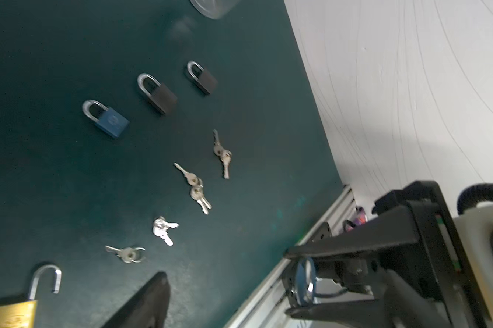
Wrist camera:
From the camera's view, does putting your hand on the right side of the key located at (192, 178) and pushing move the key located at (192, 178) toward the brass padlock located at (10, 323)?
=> Yes
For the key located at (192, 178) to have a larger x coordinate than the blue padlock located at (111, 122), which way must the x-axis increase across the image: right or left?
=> Right
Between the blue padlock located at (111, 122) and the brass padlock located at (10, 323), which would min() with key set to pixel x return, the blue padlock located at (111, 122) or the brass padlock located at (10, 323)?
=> The brass padlock
